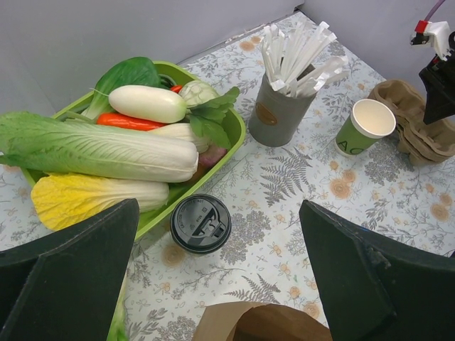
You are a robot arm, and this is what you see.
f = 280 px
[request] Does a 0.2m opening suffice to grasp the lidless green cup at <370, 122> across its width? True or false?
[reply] true
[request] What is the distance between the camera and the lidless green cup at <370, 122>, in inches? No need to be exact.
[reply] That's 21in.
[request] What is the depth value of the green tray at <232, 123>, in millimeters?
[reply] Its depth is about 550mm.
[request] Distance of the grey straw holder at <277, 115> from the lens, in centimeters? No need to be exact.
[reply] Maybe 52cm.
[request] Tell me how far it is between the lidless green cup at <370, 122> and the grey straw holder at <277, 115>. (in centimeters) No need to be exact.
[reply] approx 19cm
